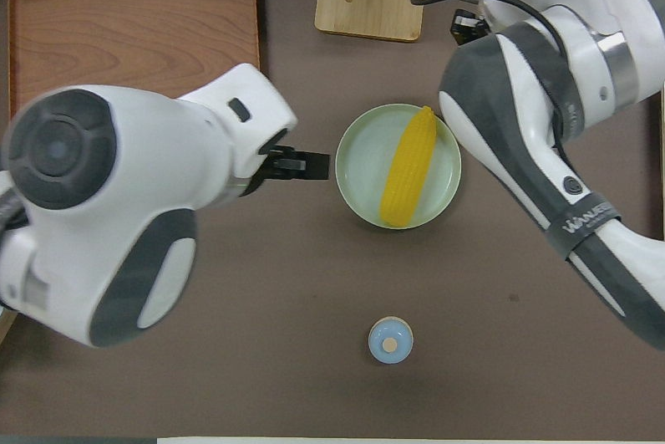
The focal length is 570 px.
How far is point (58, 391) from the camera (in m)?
0.814
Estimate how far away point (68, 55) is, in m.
0.859
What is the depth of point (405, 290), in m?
0.841
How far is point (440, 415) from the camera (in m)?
0.817
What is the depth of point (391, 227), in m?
0.825
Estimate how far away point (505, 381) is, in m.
0.826
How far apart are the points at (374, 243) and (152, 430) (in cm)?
40.8
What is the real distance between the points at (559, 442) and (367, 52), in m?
0.636
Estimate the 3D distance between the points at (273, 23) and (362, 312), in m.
0.455
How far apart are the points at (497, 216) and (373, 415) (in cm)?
33.6
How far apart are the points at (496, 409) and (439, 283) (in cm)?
19.5
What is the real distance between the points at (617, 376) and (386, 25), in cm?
61.8
